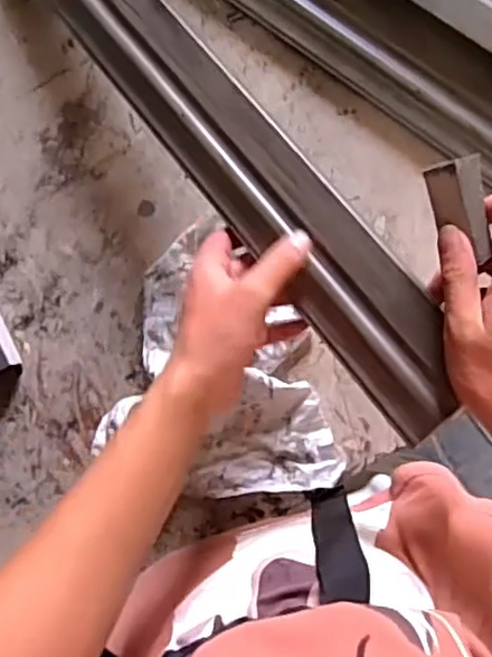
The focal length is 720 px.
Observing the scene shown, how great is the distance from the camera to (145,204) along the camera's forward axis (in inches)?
25.34

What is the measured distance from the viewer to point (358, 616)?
0.350 meters

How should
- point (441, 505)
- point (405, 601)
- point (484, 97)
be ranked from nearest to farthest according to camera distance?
point (405, 601), point (441, 505), point (484, 97)

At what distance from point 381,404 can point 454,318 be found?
0.087m

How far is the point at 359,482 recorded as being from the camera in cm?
61.7

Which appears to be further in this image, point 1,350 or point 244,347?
point 1,350

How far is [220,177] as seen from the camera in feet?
1.680

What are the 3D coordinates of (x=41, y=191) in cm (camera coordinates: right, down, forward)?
(-18.0, -12.3, 66.2)

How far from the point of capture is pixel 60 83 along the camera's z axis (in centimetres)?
65.6

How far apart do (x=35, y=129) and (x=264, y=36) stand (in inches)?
8.73

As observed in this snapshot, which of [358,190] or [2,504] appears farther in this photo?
[2,504]

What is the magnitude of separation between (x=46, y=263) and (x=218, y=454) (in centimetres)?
22.9

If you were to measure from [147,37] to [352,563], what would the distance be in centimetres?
40.2

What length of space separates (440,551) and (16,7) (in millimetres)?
584

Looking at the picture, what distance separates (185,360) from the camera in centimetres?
43.6

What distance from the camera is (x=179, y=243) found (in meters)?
0.623

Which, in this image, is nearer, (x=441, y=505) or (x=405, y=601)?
(x=405, y=601)

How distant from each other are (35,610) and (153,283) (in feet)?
1.016

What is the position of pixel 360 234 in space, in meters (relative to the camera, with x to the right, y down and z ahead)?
(0.076, -0.062, 0.461)

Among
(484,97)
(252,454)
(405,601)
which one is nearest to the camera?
(405,601)

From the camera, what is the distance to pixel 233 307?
438mm

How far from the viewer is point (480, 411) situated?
1.285 feet

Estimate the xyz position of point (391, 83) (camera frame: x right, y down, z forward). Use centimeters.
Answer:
(12.4, -20.9, 58.8)
